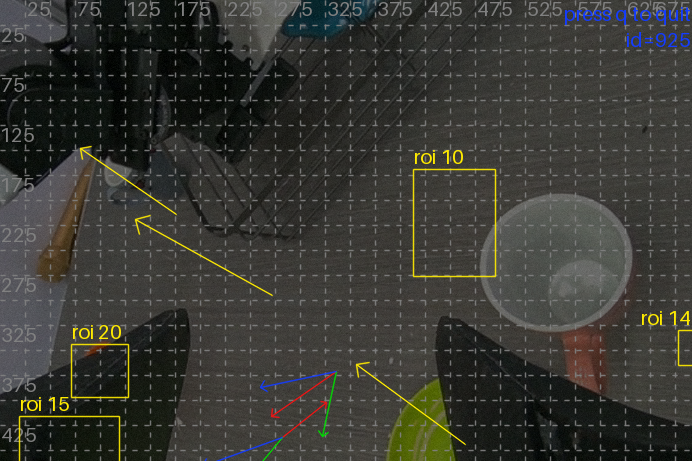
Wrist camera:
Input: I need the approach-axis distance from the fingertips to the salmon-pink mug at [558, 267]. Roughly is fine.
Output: ~164 millimetres
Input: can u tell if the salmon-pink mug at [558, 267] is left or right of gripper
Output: right
